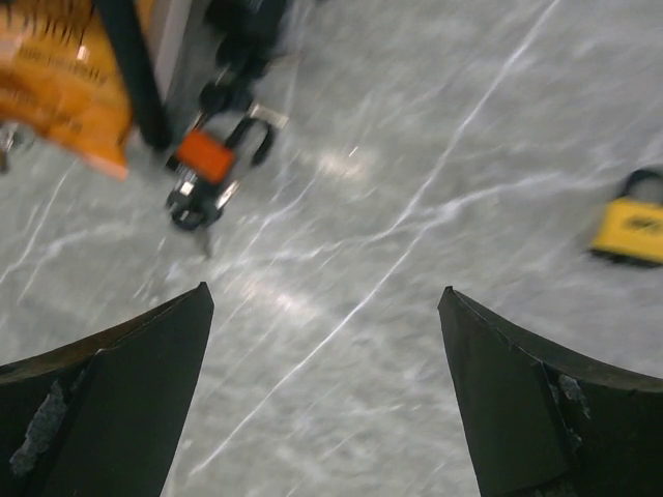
How much farther away does the orange padlock near 204,155 sit than the yellow padlock near 632,223? Use cm. Leave out the unit.
Answer:
6.9
Farther one, the shelf near 140,72 or pixel 518,422?
Answer:
shelf near 140,72
Report the depth value at the key near 202,217. Use cm. Leave out the unit.
Answer:
35.3
Please report the distance between the lens and pixel 98,432. Use cm. Leave out the unit.
Answer:
8.1
Need to know the nearer one: pixel 571,334 or pixel 19,166.
Answer:
pixel 571,334
i need the depth for pixel 47,30
Use cm. Leave out the unit.
Answer:
30.8
If you stretched a string from the yellow padlock near 632,223 straight to the key near 202,217, how long would it be? Use cm. Leave out the unit.
Answer:
32.5
What's the distance to pixel 615,263 from the camera position? Use cm. Leave out the unit.
Answer:
29.5
